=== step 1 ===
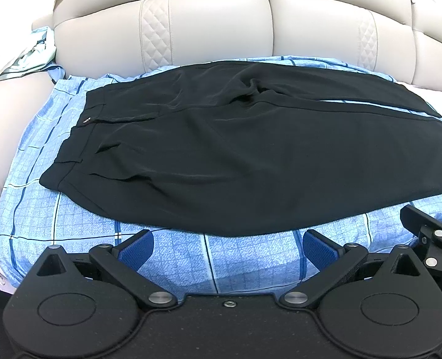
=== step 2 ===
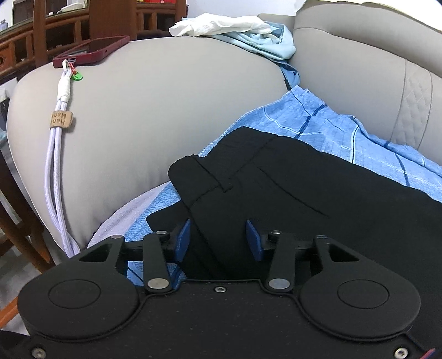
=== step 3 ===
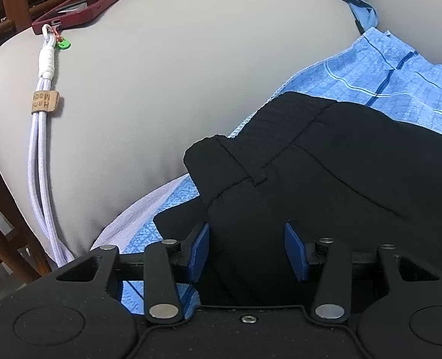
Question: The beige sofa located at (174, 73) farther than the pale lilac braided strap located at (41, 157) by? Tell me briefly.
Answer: 6.0 cm, approximately.

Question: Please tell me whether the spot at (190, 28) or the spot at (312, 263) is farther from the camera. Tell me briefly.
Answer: The spot at (190, 28).

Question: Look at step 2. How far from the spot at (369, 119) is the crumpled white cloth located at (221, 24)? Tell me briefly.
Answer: 39.6 cm or so.

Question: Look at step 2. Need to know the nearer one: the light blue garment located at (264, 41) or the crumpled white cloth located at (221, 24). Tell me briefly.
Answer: The crumpled white cloth is in front.

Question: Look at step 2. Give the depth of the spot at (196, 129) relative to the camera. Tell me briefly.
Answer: Close to 25.5 cm.

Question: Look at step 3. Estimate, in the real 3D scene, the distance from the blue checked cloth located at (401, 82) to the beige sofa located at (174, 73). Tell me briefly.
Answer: My estimate is 27.8 cm.

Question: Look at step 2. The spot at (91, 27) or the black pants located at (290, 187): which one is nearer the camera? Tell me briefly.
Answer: The black pants located at (290, 187) is the nearer one.

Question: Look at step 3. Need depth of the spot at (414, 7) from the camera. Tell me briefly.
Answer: 32.1 cm.

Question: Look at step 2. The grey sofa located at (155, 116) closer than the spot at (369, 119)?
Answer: Yep

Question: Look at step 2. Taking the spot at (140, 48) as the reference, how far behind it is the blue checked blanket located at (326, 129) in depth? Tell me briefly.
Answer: By about 7.4 cm.

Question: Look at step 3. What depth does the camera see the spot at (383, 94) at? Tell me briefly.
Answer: Estimated at 27.9 cm.

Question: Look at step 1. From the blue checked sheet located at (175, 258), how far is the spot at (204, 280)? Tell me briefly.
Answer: About 3.9 cm, straight-line.

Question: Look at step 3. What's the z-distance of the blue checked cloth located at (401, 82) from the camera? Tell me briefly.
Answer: Roughly 28.9 cm from the viewpoint.

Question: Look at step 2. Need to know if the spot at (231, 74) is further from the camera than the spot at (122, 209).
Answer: Yep

